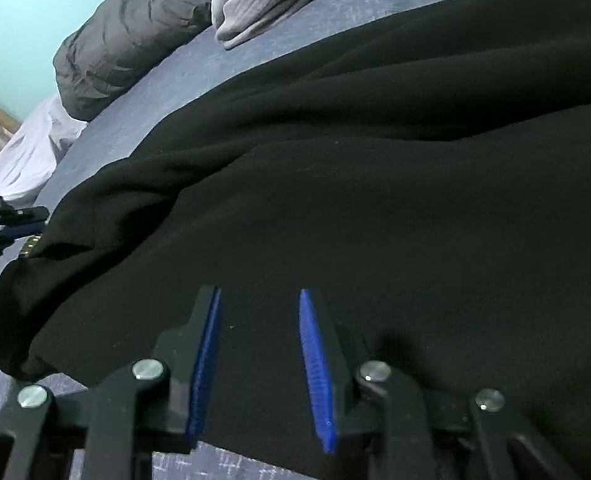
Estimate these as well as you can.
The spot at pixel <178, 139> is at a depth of 26.7 cm.
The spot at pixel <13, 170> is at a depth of 100.3 cm.
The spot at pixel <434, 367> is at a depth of 12.5 cm.
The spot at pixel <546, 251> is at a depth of 11.9 cm.
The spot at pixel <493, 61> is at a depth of 14.8 cm.
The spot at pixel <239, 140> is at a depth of 23.1 cm.
